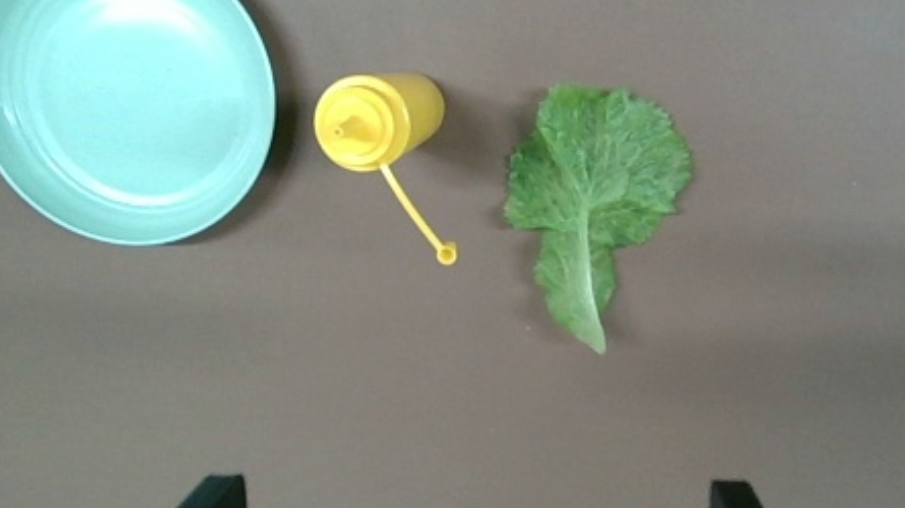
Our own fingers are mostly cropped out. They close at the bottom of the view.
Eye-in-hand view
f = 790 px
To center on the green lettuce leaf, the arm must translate right.
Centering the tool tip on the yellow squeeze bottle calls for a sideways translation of 2.5 inches left.
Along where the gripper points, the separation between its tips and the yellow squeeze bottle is 8.8 inches.
